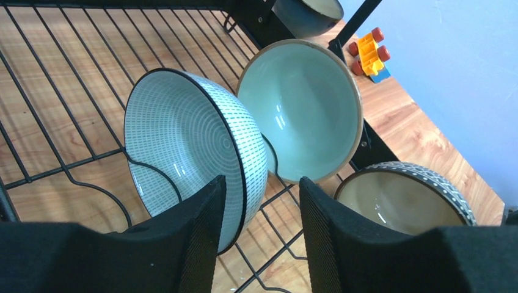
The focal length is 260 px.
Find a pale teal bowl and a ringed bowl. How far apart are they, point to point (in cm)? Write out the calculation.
Pale teal bowl: at (297, 88), depth ≈ 23.4 cm
Ringed bowl: at (193, 134), depth ≈ 18.8 cm
Offset across the image ≈ 9.1 cm
Depth offset = 23.4 - 18.8 = 4.6 cm
Total distance = √(offset across the image² + depth offset²) = √(9.1² + 4.6²) = 10.2 cm
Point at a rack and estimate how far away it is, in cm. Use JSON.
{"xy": [80, 48], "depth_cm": 23.7}
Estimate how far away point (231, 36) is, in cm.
35.1
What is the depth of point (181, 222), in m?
0.081
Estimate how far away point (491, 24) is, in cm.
48.0
